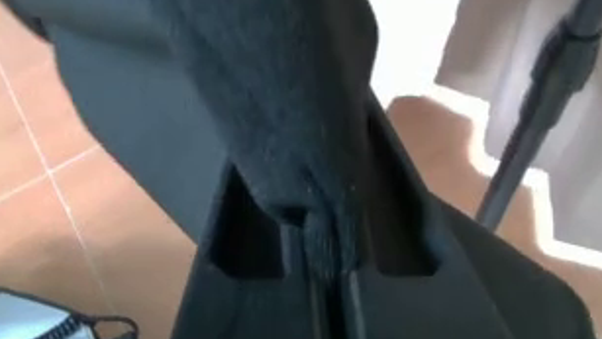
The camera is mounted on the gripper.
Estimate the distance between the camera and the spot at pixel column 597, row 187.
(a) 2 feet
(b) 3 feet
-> (b)
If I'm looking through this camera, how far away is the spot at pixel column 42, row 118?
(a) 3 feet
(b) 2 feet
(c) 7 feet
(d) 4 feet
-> (d)
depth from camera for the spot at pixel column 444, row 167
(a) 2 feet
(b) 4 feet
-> (b)
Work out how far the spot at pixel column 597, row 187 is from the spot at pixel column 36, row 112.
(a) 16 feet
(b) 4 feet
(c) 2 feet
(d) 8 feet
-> (b)
